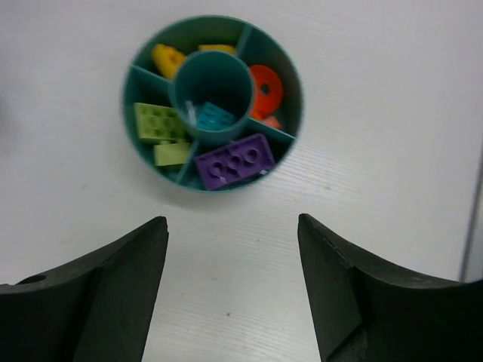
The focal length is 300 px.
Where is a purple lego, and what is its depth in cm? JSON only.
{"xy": [245, 157], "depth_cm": 25.7}
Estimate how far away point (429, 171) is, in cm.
35.1
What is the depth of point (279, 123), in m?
0.293
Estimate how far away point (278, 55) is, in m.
0.254
